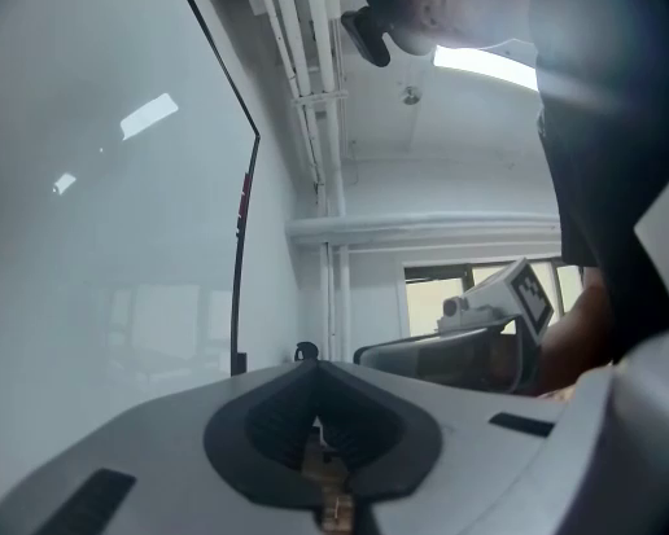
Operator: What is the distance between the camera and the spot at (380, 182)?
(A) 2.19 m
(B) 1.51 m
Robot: A
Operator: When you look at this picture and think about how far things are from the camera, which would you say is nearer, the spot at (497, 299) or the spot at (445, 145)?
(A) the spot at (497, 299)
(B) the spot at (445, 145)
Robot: A
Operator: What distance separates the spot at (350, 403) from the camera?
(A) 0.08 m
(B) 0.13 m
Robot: A
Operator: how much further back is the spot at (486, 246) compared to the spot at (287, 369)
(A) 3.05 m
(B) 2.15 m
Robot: B
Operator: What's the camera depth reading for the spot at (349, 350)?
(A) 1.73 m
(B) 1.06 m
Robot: A
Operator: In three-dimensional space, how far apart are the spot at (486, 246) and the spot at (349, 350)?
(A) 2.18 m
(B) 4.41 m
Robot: A
